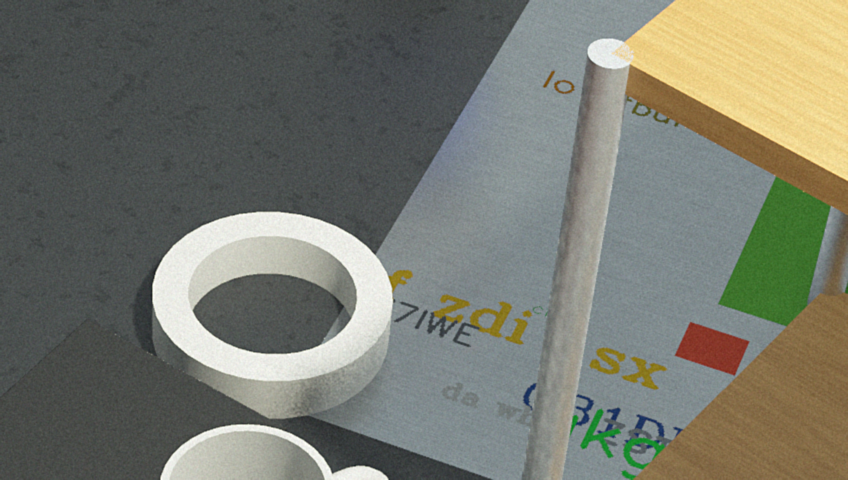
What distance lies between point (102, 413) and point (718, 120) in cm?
32.8

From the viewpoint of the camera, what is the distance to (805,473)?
1.158 meters

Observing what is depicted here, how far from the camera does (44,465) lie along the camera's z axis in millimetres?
1073

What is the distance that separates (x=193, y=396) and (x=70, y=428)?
0.053 metres

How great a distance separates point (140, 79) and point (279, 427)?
29.7 cm

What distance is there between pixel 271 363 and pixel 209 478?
145 millimetres

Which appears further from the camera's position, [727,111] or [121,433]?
[121,433]

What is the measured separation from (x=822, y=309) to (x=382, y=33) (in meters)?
0.286

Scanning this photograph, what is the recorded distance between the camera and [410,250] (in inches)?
49.62

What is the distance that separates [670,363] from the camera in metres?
1.219

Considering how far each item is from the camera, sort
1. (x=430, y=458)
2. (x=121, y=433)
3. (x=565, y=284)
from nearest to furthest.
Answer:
(x=565, y=284) → (x=121, y=433) → (x=430, y=458)

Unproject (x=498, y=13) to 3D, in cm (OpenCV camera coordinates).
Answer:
(3.9, -11.8, 139.6)

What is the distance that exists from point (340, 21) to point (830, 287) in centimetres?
30.4

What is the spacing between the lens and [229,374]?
116.0 cm

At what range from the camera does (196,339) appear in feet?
3.850

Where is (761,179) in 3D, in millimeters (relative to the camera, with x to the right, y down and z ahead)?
(166, -30, 1317)

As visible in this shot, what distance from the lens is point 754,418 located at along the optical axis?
1180 mm

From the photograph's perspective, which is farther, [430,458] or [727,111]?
[430,458]

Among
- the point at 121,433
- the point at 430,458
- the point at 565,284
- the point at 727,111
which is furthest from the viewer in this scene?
the point at 430,458

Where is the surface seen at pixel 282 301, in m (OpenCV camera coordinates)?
(-0.065, 0.028, 1.229)

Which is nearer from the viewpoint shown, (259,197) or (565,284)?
(565,284)

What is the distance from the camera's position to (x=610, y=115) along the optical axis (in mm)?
914

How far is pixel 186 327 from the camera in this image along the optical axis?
3.866ft
